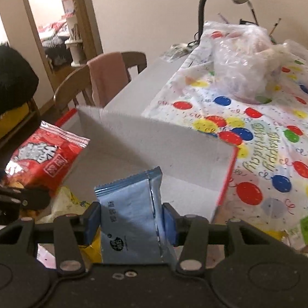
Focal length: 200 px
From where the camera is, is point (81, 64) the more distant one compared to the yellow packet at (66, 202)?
Yep
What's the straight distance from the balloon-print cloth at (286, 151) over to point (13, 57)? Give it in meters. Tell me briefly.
Straight-line distance, the balloon-print cloth at (286, 151) to point (13, 57): 1.940 m.
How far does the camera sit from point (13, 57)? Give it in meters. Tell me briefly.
Point (13, 57) is at a depth of 1.314 m.
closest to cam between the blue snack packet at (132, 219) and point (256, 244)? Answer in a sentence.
Between the blue snack packet at (132, 219) and point (256, 244), the one more in the foreground is point (256, 244).
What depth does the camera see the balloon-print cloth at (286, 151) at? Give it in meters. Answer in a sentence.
The balloon-print cloth at (286, 151) is at a depth of 0.374 m.
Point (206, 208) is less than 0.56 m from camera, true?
Yep
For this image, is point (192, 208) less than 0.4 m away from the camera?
Yep
